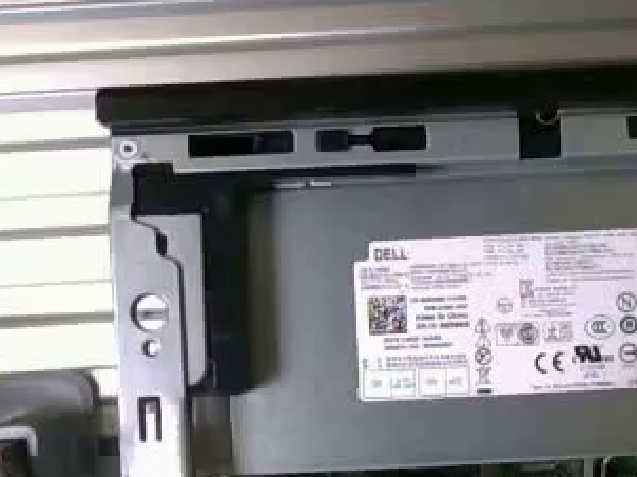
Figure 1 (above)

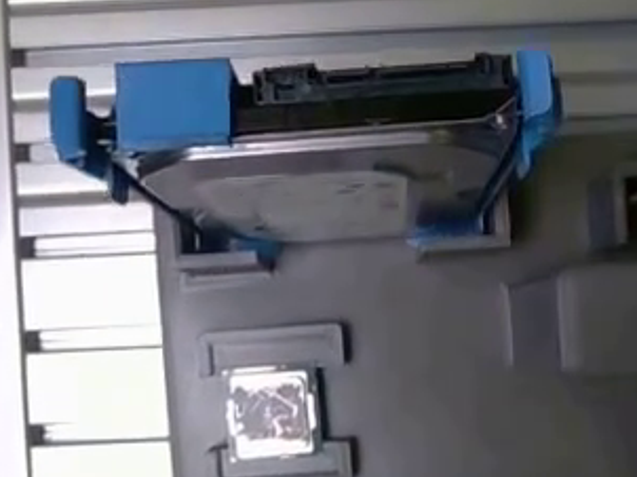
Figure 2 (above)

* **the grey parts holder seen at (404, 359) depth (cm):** 34
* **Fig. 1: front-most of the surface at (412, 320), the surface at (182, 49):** surface at (412, 320)
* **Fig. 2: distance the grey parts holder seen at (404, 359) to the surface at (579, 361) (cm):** 14
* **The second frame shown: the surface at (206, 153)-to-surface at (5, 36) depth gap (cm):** 17
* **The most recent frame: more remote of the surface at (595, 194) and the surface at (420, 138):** surface at (595, 194)
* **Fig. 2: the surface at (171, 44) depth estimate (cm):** 37
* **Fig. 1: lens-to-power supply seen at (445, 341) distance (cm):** 22
